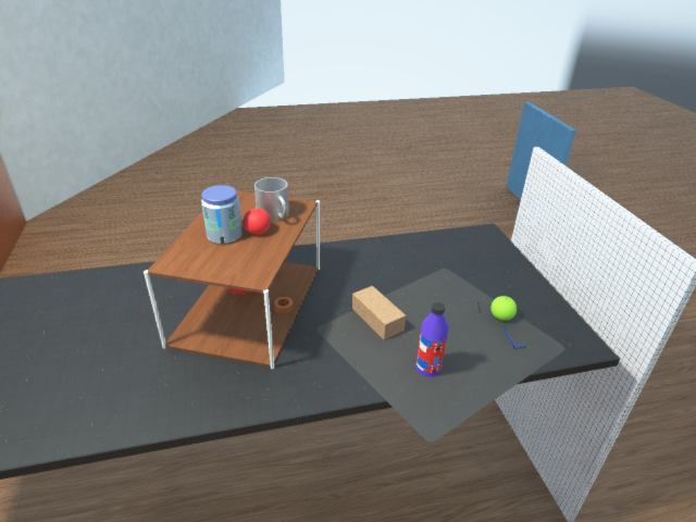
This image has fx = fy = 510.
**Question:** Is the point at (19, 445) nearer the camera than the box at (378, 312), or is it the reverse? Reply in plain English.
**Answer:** From the camera's viewpoint, the closer of the point at (19, 445) and the box at (378, 312) is the point at (19, 445).

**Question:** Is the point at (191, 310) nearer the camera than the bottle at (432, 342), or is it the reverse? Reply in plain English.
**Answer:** From the camera's viewpoint, the closer of the point at (191, 310) and the bottle at (432, 342) is the bottle at (432, 342).

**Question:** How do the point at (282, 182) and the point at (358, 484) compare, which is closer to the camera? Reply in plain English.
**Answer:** Of the point at (282, 182) and the point at (358, 484), the lower depth value goes to the point at (282, 182).

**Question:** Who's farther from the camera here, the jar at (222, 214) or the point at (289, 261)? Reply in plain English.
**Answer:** Between the jar at (222, 214) and the point at (289, 261), the more distant from the lens is the point at (289, 261).

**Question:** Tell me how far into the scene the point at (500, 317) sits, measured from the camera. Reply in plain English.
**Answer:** The photo places the point at (500, 317) at a depth of 1.40 m.

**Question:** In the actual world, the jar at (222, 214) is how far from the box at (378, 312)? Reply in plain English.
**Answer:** Measured in 3D, the distance from the jar at (222, 214) to the box at (378, 312) is 0.47 m.

